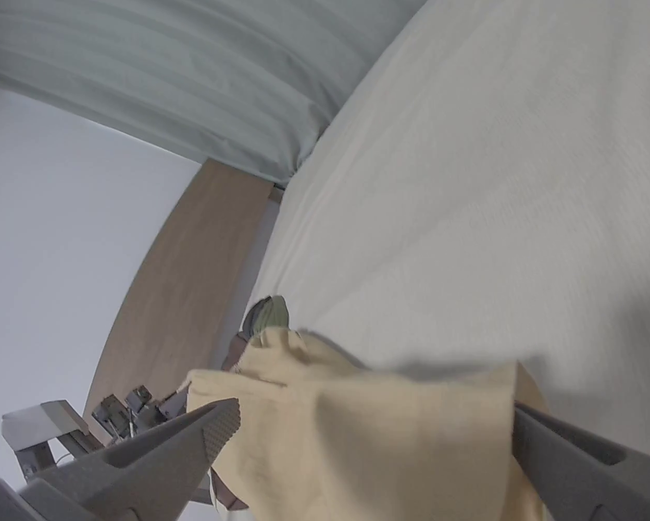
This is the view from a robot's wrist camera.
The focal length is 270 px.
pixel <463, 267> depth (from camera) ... 168 mm
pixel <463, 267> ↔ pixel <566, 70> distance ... 171 mm
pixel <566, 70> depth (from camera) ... 123 mm
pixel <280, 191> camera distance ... 1481 mm
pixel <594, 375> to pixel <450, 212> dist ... 156 mm
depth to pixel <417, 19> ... 612 mm
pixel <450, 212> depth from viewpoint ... 202 mm
